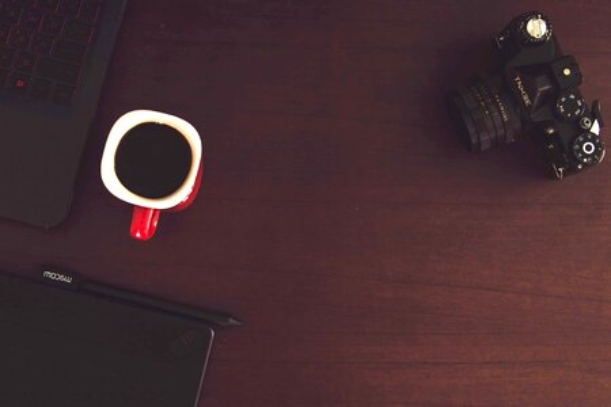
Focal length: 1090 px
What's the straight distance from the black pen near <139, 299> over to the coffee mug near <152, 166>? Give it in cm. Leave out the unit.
10.6
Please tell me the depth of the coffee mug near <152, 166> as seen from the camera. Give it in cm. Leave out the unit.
79.7
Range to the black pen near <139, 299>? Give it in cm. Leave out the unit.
82.8
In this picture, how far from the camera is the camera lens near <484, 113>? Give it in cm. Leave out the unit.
81.9
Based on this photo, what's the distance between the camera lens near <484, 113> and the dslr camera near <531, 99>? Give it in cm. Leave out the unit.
3.8
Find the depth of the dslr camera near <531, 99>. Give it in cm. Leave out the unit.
82.1
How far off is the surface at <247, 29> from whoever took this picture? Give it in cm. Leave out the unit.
86.6
